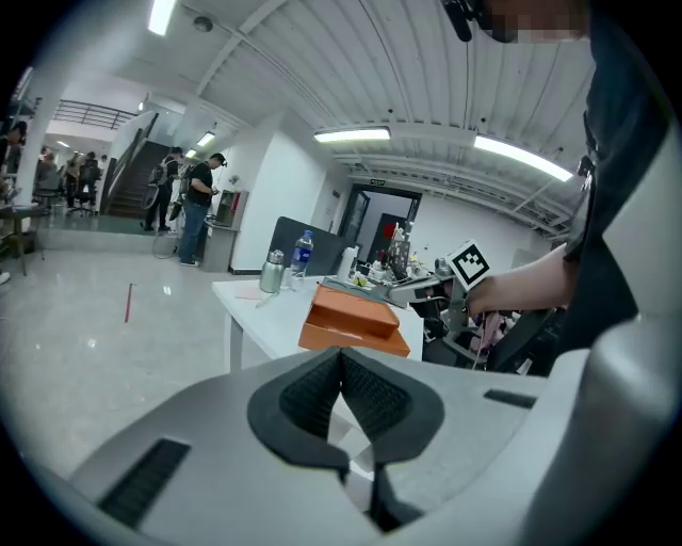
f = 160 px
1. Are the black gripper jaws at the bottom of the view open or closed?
Closed, tips together
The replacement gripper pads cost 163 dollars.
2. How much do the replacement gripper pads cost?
The replacement gripper pads cost 163 dollars.
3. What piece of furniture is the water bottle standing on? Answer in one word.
Table
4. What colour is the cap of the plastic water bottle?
The cap of the water bottle is blue.
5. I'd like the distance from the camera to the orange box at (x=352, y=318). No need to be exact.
0.4 m from the camera.
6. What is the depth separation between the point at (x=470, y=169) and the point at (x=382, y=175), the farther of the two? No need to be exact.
1.4 m, approximately.
